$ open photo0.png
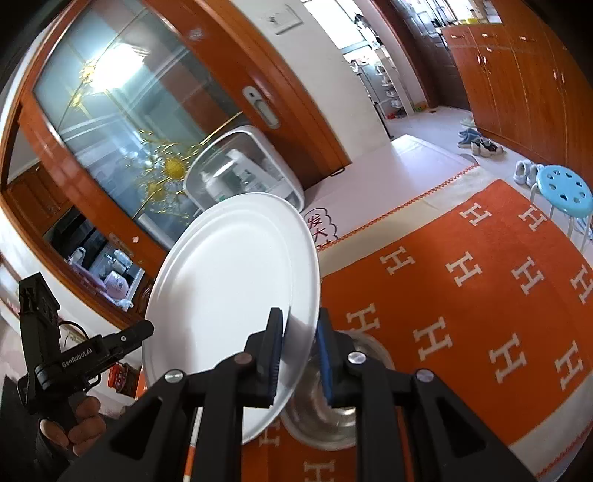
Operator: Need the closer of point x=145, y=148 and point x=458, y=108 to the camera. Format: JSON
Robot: {"value": "point x=145, y=148"}
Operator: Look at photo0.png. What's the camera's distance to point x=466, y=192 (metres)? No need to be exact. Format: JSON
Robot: {"value_m": 0.34}
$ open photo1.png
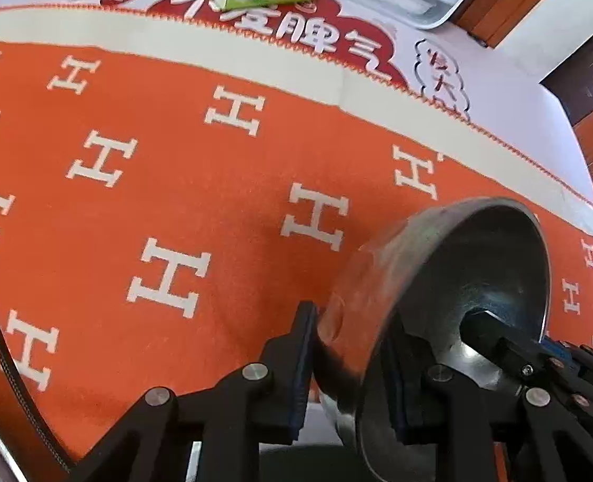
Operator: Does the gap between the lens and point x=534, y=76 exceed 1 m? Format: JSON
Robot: {"value": false}
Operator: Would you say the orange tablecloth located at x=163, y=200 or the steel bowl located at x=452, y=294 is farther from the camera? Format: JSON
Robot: {"value": "orange tablecloth"}
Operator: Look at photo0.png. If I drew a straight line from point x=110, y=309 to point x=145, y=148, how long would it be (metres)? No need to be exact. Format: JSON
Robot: {"value_m": 1.11}
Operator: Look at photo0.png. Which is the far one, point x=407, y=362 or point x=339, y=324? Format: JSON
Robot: {"value": "point x=339, y=324"}
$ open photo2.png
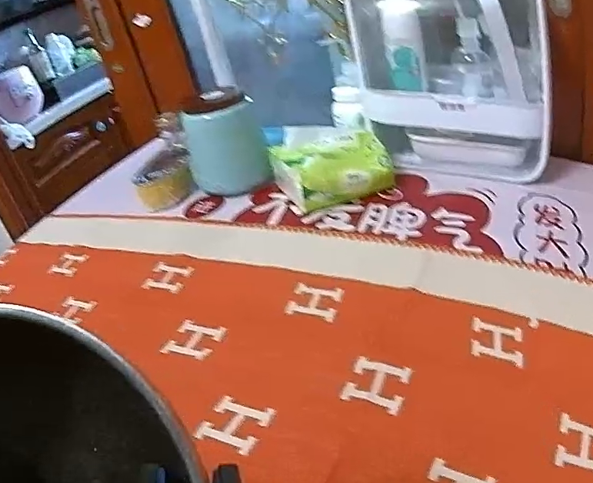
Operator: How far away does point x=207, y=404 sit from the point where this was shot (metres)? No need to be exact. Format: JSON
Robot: {"value_m": 0.35}
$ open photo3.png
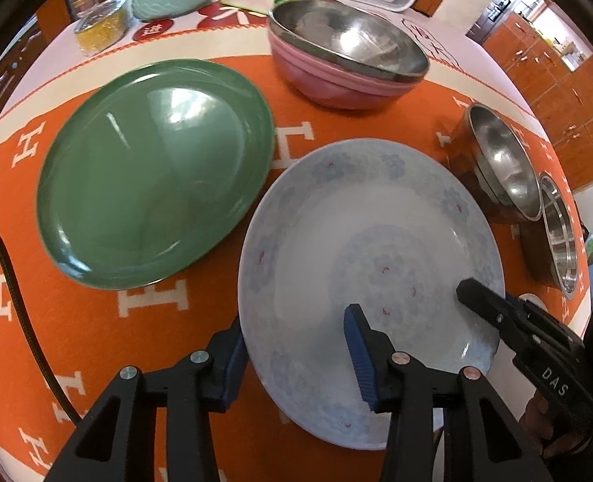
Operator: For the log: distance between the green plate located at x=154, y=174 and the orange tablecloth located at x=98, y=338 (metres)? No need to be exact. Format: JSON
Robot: {"value_m": 0.11}
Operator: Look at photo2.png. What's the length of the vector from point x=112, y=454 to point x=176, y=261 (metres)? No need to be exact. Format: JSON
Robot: {"value_m": 0.42}
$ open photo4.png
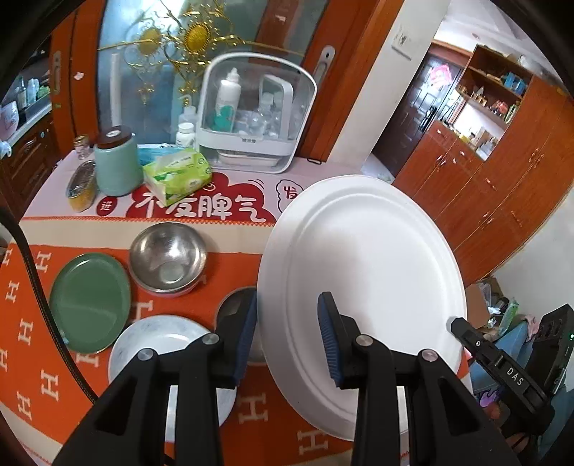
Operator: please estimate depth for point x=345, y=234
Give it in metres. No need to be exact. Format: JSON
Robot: {"value_m": 0.18}
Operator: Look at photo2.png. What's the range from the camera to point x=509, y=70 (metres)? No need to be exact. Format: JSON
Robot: {"value_m": 0.51}
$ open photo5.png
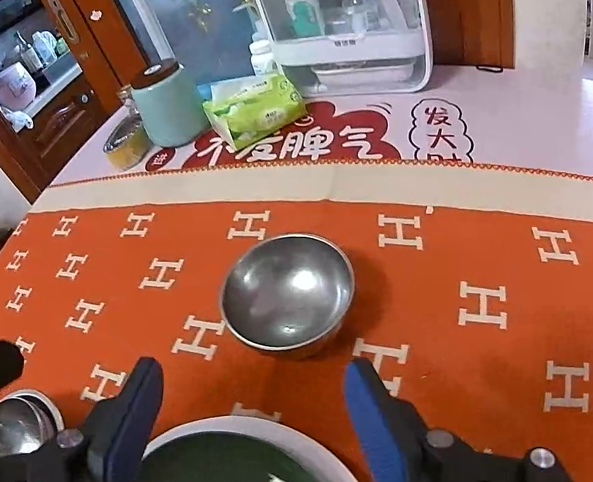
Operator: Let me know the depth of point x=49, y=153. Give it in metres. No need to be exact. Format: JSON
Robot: {"value_m": 1.34}
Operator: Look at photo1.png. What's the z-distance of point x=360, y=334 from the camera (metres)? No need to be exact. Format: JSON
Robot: {"value_m": 0.08}
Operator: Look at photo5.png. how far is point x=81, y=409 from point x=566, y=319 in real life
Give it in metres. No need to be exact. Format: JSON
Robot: {"value_m": 0.49}
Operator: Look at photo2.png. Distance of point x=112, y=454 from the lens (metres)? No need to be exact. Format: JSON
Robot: {"value_m": 0.12}
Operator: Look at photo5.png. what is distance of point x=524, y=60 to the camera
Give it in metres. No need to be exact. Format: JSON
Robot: {"value_m": 0.56}
